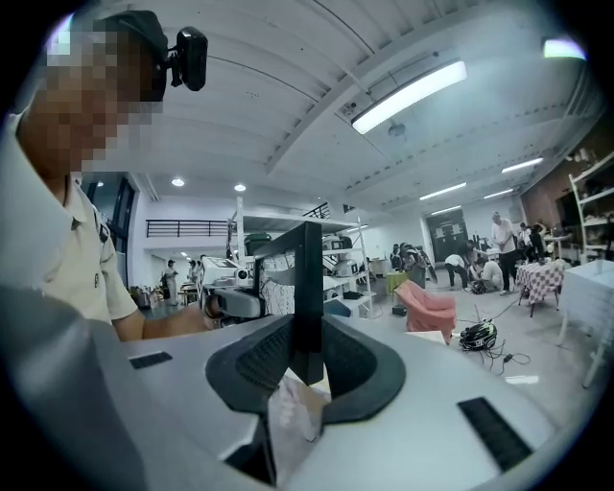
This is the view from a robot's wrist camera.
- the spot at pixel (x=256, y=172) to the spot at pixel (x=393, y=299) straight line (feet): 14.4
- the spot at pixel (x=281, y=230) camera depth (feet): 7.0
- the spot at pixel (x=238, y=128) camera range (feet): 4.4
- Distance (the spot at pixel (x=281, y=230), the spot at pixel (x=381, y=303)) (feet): 10.6
